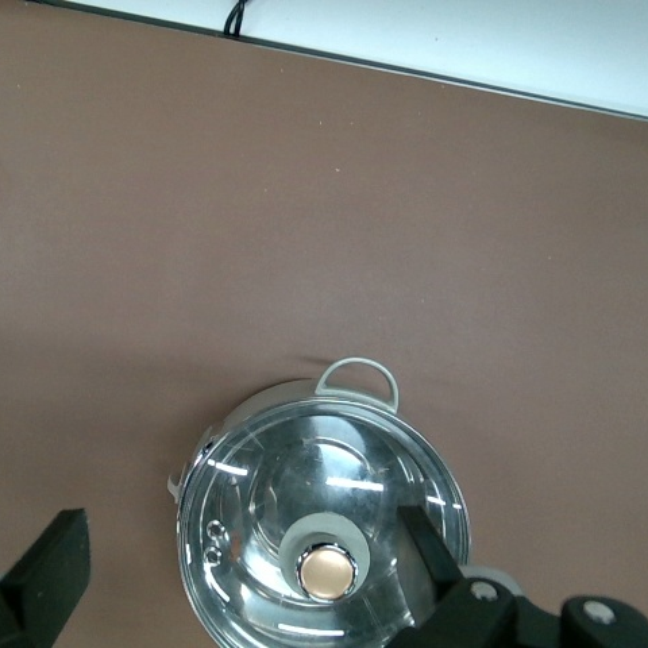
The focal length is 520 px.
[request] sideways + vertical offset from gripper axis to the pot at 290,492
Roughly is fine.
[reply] right 3 cm; down 15 cm
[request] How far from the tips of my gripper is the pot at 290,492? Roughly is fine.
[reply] 39 cm
